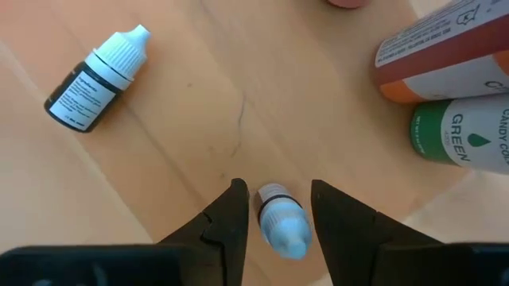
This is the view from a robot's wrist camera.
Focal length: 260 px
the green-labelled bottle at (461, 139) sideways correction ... right 68 mm
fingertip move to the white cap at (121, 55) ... left 63 mm, up 53 mm, forward 10 mm
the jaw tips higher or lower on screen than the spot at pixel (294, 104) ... lower
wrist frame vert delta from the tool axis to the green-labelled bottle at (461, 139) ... up 23 mm
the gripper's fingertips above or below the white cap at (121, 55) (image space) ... below
